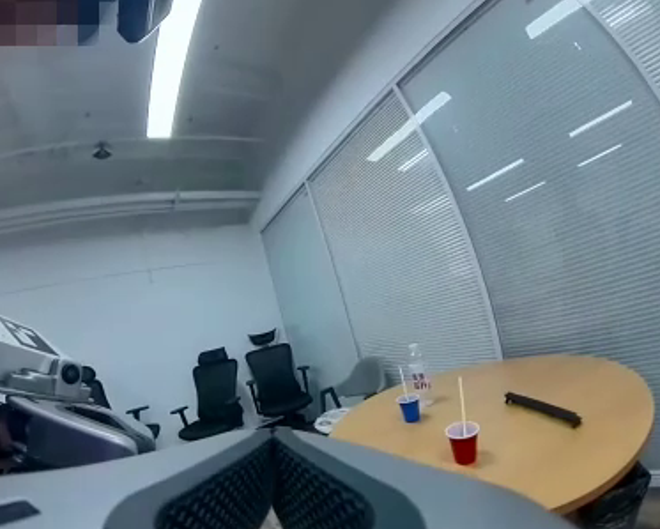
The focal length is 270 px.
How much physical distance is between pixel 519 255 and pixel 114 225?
3.578 m

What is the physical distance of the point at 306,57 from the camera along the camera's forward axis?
2.152 meters

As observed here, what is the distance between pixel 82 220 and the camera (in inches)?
79.21

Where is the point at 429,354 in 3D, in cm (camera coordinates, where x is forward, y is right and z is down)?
(161.7, 63.6, 55.0)

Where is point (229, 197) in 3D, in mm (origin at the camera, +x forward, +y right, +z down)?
(2857, -1108, -780)

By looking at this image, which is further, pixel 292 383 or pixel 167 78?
pixel 292 383

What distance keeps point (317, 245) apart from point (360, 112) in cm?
112.4

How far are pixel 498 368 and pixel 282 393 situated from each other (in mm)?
2124

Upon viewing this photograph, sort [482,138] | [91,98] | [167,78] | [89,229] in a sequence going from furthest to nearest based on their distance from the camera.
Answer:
[89,229] → [91,98] → [167,78] → [482,138]

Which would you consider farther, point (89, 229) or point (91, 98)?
point (89, 229)

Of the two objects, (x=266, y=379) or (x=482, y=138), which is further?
(x=266, y=379)

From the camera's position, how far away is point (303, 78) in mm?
2236

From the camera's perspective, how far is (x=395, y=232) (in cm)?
175.8

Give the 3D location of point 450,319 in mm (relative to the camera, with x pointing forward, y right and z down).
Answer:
(1500, 699, 300)

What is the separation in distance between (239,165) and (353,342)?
2.636 meters

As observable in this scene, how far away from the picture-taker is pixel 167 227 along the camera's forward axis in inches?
109.98

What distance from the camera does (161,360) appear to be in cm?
229.9

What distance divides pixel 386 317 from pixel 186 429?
1967 mm

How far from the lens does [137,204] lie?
2289 mm

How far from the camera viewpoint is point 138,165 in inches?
100.19

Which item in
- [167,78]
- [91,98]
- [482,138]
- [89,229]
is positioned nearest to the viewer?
[482,138]

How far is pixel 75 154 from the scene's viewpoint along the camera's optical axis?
204.0 cm

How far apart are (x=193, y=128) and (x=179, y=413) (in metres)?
3.131
